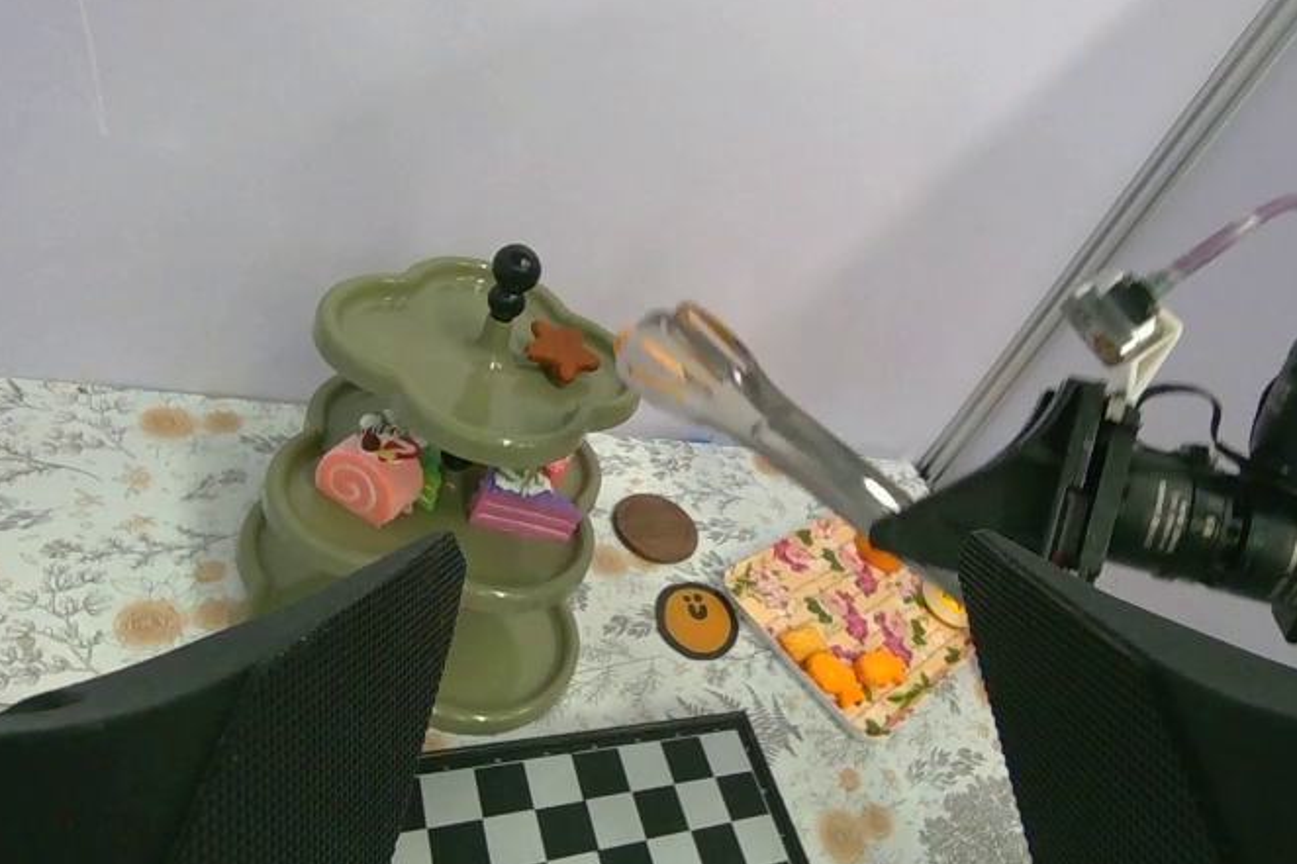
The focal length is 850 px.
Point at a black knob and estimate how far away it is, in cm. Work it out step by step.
Position in the image: (518, 269)
Edges: (510, 319), (519, 245)
Size in pixels = √((519 - 510)² + (319 - 245)²) = 75 px
Actual size ≈ 4.6 cm
Distance = focal length · actual size / size in pixels = 850 · 4.6 / 75 = 52.1 cm
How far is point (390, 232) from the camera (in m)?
0.690
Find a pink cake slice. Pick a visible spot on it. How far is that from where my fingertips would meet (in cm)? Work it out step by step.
Where the fingertips would meet: at (714, 541), depth ≈ 14.9 cm
Pink cake slice: at (373, 484), depth ≈ 52.3 cm
Forward = object depth - fingertip depth = 52.3 - 14.9 = 37.4 cm
Right of the fingertips ≈ -21.8 cm
Down from the fingertips ≈ 1.3 cm
Total distance = √(forward² + right² + down²) = √(37.4² + (-21.8)² + 1.3²) = 43.3 cm
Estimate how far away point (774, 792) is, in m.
0.652
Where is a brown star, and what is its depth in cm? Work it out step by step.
Position in the image: (559, 351)
Edges: (527, 345), (599, 363)
Size in pixels = √((599 - 527)² + (363 - 345)²) = 74 px
Actual size ≈ 4.9 cm
Distance = focal length · actual size / size in pixels = 850 · 4.9 / 74 = 56.3 cm
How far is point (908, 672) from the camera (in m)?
0.841
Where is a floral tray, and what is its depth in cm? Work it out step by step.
Position in the image: (806, 582)
Edges: (778, 543), (921, 697)
Size in pixels = √((921 - 778)² + (697 - 543)²) = 210 px
Actual size ≈ 21.0 cm
Distance = focal length · actual size / size in pixels = 850 · 21.0 / 210 = 85.0 cm
